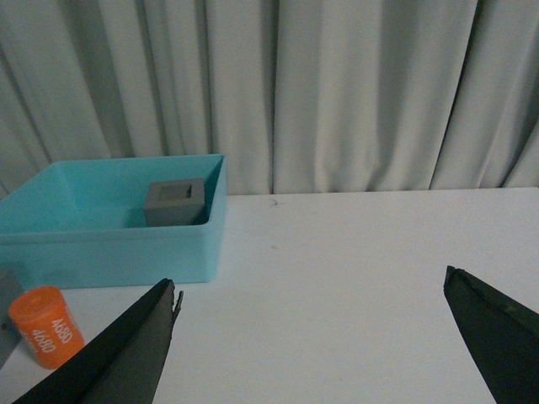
If I poke the left side of the gray cube at (174, 202), as seen in the image, does it move closer to the orange cylinder at (40, 313)?
no
If you slide a sheet of paper down over the printed photo from its top edge, which of the orange cylinder at (40, 313) or the gray cube at (174, 202) gets hidden first?
the gray cube
Discarding the one that sits higher in the picture, which of the gray cube at (174, 202) or the orange cylinder at (40, 313) is kept?
the orange cylinder
Which side of the gray cube at (174, 202), left or right in the camera view, faces away from the orange cylinder at (40, 313)?
right
